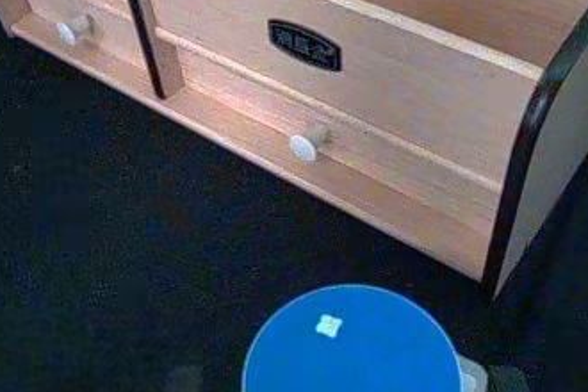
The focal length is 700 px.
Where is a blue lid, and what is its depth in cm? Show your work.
Pixel: (350, 380)
Endpoints: (245, 389), (460, 389)
Apparent span = 460 - 245 = 215 px
Actual span ~ 4.9 cm
Depth = focal length * actual span / apparent span = 700 * 4.9 / 215 = 16.0 cm
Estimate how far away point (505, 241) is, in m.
0.215
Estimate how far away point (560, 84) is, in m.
0.179
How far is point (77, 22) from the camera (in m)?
0.323
